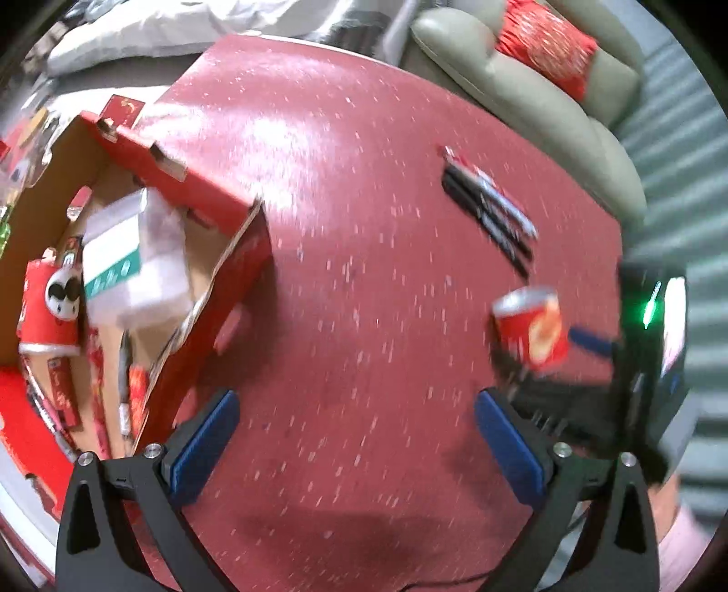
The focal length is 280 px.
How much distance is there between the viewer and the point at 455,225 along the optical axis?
0.799 ft

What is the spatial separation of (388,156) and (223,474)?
315 millimetres

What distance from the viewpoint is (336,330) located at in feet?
0.685

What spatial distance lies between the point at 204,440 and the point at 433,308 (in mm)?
195

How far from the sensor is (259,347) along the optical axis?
0.195 m

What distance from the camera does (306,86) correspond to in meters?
0.232

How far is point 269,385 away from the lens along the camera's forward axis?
19.3 cm

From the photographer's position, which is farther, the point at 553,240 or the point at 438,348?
the point at 553,240

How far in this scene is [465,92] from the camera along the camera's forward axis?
21.83 inches

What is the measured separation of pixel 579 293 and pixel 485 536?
31.6cm

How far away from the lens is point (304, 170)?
21.9cm

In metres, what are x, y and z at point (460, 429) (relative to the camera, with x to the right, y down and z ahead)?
(0.091, 0.105, 0.220)

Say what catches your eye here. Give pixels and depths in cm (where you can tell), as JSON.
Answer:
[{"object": "sofa", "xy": [523, 77]}, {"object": "open box", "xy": [199, 356]}, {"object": "pens", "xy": [487, 207], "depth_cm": 24.7}, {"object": "red can", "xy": [532, 332], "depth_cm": 18.9}]

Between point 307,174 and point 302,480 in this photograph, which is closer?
point 302,480

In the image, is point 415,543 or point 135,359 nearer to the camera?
point 135,359

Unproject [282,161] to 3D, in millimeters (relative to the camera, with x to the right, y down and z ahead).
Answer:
(-67, -132, 216)

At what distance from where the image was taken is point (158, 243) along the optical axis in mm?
128

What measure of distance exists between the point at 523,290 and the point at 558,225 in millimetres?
129
